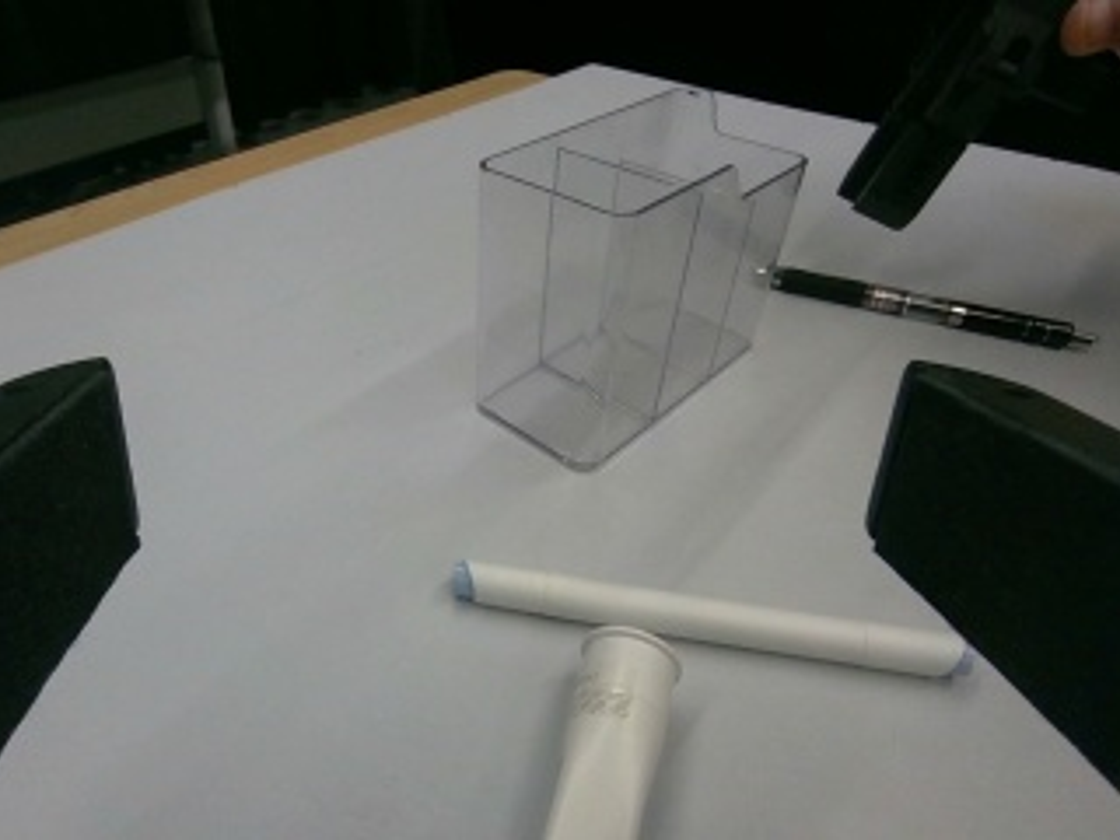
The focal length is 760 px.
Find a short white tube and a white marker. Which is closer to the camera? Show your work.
Short white tube: at (610, 736), depth ≈ 18.0 cm
White marker: at (701, 614), depth ≈ 22.3 cm
Comparison: 18.0 < 22.3
Closer: short white tube
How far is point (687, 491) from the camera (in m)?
0.276
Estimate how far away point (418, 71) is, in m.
1.635
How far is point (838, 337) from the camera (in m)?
0.353
